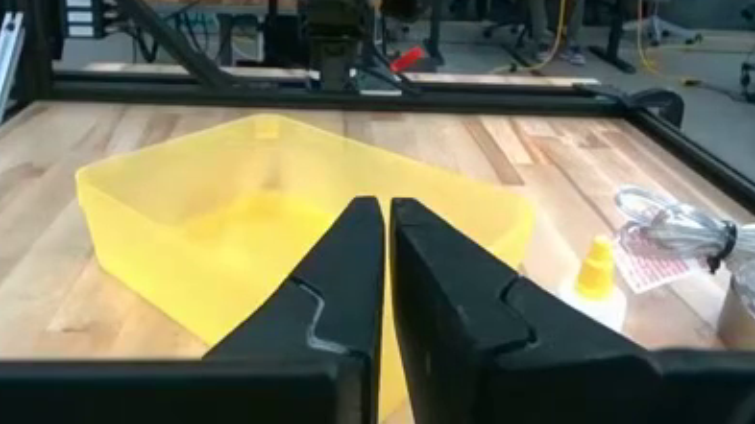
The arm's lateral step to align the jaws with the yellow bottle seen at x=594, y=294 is 0.092 meters right.
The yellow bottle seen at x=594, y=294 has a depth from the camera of 0.248 meters.
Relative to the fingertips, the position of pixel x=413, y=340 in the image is lower.
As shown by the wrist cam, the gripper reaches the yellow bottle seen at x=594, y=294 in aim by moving down.
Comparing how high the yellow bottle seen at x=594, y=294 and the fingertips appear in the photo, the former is lower.
